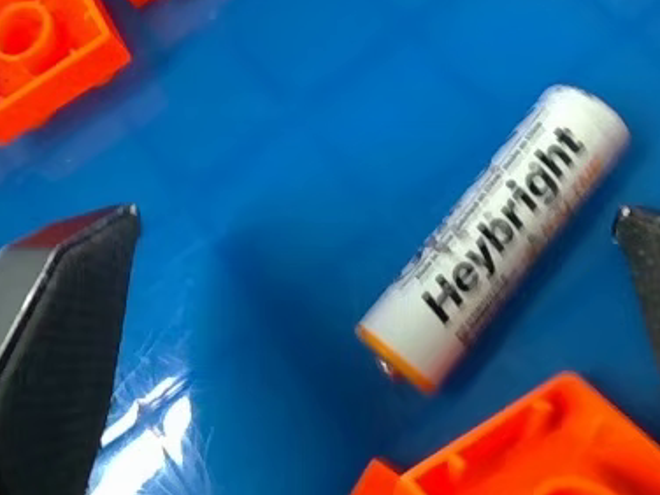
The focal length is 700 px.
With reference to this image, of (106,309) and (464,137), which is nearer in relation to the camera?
(106,309)

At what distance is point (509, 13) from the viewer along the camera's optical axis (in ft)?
0.407

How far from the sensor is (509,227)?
0.351 ft

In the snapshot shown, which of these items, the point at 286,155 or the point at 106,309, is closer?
the point at 106,309

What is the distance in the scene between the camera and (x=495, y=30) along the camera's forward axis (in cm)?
12.4

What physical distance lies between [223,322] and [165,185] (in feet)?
0.094

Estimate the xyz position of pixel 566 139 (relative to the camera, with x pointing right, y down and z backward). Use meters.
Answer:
(0.036, -0.017, -0.109)

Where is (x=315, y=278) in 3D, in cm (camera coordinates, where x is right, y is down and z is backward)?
(-0.3, 0.5, -11.7)

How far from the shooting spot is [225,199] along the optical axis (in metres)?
0.124

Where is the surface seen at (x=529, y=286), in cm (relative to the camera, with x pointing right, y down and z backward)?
(3.1, 0.6, -11.1)

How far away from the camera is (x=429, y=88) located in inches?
4.85

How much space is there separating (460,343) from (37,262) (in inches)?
2.44

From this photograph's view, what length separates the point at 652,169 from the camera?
113 mm

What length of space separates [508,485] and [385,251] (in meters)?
0.039

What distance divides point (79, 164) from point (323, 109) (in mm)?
49

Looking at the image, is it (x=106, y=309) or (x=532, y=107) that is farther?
(x=532, y=107)

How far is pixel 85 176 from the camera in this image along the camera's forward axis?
0.131m

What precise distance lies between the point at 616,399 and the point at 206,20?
98mm

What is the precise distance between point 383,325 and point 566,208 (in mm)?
34

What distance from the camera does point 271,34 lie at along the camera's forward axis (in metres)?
0.131

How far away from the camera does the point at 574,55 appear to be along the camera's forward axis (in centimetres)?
12.0
